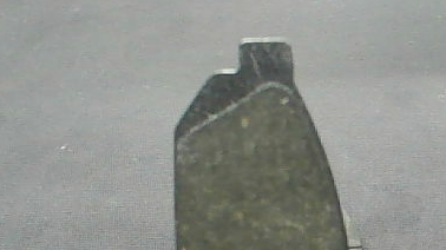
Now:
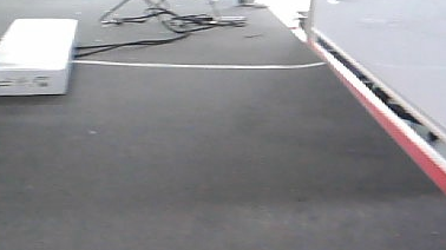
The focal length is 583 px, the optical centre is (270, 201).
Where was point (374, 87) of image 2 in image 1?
out of view
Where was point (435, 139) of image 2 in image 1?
out of view
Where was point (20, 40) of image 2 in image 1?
out of view
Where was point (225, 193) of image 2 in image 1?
[417, 62]
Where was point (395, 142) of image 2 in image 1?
out of view
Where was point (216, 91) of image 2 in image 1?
out of view
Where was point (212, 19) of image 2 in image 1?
out of view
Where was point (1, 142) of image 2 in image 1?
out of view
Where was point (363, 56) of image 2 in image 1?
out of view
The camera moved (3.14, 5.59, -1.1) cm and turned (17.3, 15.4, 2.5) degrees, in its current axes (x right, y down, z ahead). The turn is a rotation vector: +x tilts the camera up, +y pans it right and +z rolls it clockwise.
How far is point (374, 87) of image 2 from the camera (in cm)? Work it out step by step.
Match in image 1: out of view, so can't triangulate
Estimated depth ~ 119.9 cm
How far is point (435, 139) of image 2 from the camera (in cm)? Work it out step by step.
Match in image 1: out of view, so can't triangulate
Estimated depth ~ 87.0 cm
